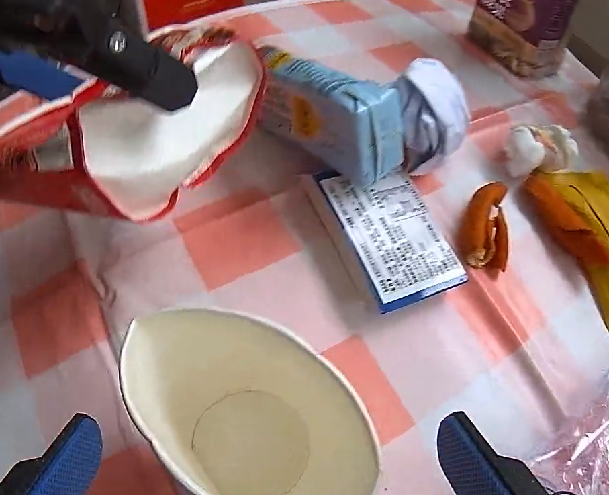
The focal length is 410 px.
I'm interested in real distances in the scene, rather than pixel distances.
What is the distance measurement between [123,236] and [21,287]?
0.072 metres

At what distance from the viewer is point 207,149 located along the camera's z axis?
0.535 ft

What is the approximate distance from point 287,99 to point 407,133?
7.0 cm

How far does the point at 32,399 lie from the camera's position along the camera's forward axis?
0.559 ft

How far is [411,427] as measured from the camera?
0.183 metres

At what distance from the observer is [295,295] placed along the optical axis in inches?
8.55

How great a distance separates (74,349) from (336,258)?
0.151 metres

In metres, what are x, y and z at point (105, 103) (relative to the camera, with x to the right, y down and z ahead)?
(-0.064, -0.050, 0.121)

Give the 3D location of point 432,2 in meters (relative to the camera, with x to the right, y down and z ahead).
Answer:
(0.167, -0.320, 0.450)

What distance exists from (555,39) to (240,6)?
32.67 inches

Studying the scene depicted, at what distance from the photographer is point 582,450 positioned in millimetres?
175

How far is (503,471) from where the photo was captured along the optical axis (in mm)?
75

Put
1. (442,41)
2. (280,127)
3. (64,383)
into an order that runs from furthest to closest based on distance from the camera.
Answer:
1. (442,41)
2. (280,127)
3. (64,383)

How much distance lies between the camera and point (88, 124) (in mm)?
118

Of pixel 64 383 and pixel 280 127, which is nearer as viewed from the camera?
pixel 64 383

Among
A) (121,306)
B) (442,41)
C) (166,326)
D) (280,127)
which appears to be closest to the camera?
(166,326)

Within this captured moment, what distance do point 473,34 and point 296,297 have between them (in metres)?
0.374

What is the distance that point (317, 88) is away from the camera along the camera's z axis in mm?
206

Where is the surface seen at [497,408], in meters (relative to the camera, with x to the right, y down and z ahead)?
(0.104, 0.081, 0.190)

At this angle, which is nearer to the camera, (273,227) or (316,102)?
(316,102)

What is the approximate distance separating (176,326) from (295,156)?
0.173 meters

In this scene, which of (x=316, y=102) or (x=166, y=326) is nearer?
(x=166, y=326)

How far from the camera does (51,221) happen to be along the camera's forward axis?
23.1cm
